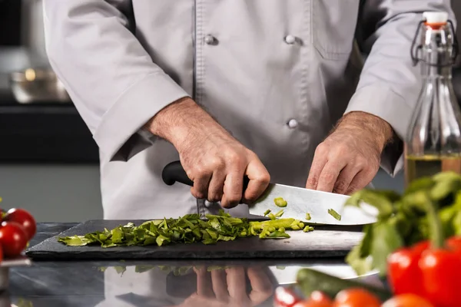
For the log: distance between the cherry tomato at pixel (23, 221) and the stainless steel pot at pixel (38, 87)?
Approximately 186 centimetres.
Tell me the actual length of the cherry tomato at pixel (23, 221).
Somewhere around 4 centimetres.
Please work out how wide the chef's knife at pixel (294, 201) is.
About 5 centimetres across.
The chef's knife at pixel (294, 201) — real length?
close to 34 centimetres
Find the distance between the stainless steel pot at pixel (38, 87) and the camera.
Looks like 325 centimetres.
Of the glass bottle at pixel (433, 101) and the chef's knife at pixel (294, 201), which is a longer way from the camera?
Looks like the chef's knife.
